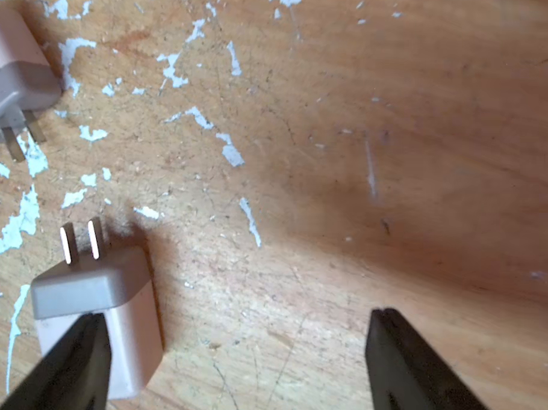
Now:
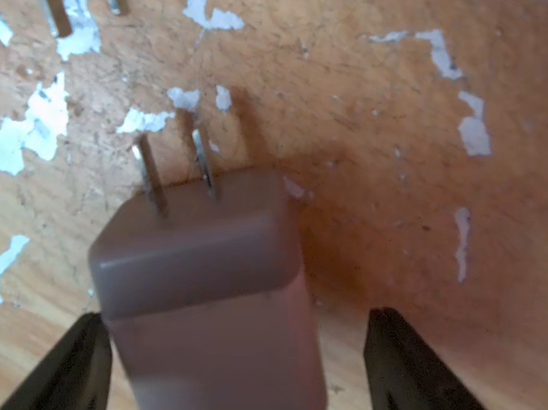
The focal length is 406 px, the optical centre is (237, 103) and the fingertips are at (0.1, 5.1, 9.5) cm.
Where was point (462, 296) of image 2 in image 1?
[263, 256]
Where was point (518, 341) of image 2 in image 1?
[310, 279]
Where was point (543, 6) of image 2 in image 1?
[238, 80]
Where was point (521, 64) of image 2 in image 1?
[239, 110]
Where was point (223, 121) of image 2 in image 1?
[109, 186]
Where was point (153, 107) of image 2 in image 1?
[76, 189]
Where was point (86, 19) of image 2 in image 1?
[39, 153]
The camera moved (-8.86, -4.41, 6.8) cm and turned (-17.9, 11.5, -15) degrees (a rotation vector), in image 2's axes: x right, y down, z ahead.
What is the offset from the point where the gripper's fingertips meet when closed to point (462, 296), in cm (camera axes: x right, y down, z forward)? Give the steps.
Same point in image 1: (263, 256)
Lens distortion: small
Corrected for the turn = (263, 256) rotated by (17.9, -11.5, 15) degrees = (160, 116)
Shift in x = 160 - 462 = -302 px
Pixels from centre = 160 - 237 = -77 px
Depth = (focal length × move right - pixels from centre × move ahead) / shift = (406 × (-8.86) - (-77) × 6.8) / (-302) = (-3597.16 - (-523.6)) / (-302) = -3073.56 / (-302) = 10.2 cm
Right of the camera ≈ 5.7 cm
Down from the camera ≈ 4.6 cm
Offset = (right, down, depth) - fingertips = (5.7, 4.6, 10.2) - (0.1, 5.1, 9.5) = (5.6, -0.5, 0.7) cm
Is that point where the fingertips would close? no
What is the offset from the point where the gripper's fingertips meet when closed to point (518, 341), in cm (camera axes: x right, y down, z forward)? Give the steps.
Same point in image 1: (310, 279)
Lens distortion: small
Corrected for the turn = (310, 279) rotated by (17.9, -11.5, 15) degrees = (197, 144)
Shift in x = 197 - 518 = -321 px
Pixels from centre = 197 - 237 = -40 px
Depth = (focal length × move right - pixels from centre × move ahead) / shift = (406 × (-8.86) - (-40) × 6.8) / (-321) = (-3597.16 - (-272)) / (-321) = -3325.16 / (-321) = 10.4 cm
Right of the camera ≈ 7.2 cm
Down from the camera ≈ 5.7 cm
Offset = (right, down, depth) - fingertips = (7.2, 5.7, 10.4) - (0.1, 5.1, 9.5) = (7.1, 0.6, 0.9) cm
Is that point where the fingertips would close? no
